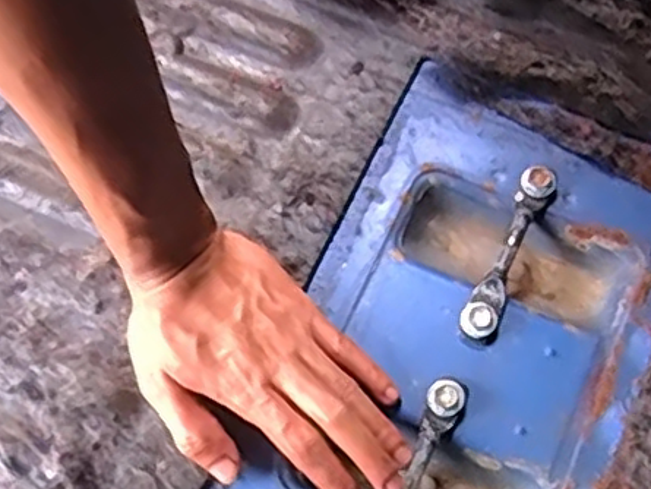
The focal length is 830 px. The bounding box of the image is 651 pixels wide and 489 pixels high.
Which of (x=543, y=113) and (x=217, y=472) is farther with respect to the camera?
(x=543, y=113)

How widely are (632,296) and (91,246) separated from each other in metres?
0.339

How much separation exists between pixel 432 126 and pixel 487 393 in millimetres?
182

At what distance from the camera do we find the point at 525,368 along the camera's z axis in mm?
487

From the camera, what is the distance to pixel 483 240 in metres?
0.542

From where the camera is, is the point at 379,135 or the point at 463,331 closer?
the point at 463,331

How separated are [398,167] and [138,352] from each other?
7.79 inches

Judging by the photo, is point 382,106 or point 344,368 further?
point 382,106

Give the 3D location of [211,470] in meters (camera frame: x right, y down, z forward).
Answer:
(-0.063, 0.128, 0.474)

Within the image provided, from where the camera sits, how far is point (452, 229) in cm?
55.0

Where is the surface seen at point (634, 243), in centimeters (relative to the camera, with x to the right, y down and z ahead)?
(19.5, -0.1, 50.2)

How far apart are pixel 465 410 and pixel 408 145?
179 millimetres

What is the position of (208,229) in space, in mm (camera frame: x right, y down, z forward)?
(-66, -8, 495)

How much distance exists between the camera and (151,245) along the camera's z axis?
452 millimetres

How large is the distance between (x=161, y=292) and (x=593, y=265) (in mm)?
266

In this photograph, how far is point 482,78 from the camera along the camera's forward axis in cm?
55.1

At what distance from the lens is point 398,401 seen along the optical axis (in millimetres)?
488

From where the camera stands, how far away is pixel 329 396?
459 mm

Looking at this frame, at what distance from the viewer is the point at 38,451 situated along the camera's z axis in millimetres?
494

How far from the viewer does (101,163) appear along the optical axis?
0.407 m

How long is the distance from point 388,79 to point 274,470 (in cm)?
26.4
